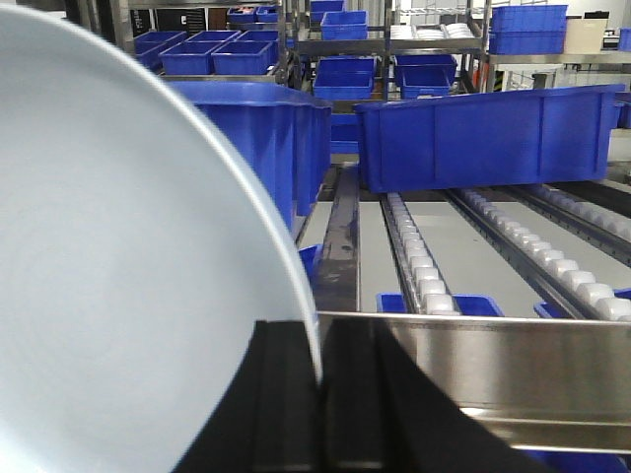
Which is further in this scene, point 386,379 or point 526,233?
point 526,233

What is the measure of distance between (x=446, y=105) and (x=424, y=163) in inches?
4.23

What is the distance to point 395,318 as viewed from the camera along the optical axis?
0.319 metres

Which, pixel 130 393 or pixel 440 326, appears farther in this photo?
pixel 440 326

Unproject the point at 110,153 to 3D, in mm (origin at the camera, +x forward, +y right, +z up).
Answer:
(126, -54, 18)

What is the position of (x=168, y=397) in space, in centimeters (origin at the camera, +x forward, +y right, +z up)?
(14.1, -4.3, -5.3)

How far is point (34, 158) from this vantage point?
0.132 m

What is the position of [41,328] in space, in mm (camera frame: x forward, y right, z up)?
(150, -86, -34)

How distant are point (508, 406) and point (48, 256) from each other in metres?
0.301

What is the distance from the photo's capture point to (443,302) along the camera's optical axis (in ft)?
1.301

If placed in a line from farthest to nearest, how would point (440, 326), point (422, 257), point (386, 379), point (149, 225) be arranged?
point (422, 257), point (440, 326), point (149, 225), point (386, 379)

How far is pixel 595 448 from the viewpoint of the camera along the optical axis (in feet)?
1.057

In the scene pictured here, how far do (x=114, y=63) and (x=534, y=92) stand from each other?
852mm

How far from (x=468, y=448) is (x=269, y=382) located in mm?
35

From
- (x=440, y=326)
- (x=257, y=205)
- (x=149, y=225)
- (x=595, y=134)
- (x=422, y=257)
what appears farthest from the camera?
(x=595, y=134)

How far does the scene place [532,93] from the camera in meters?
0.825

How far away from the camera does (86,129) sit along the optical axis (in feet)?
0.408

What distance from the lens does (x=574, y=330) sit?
0.305 m

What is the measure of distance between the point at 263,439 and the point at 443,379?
0.915 feet

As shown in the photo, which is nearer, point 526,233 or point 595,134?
point 526,233

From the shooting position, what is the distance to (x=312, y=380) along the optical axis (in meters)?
0.086

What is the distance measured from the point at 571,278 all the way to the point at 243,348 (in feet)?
1.375

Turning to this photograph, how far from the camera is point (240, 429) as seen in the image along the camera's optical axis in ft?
0.240
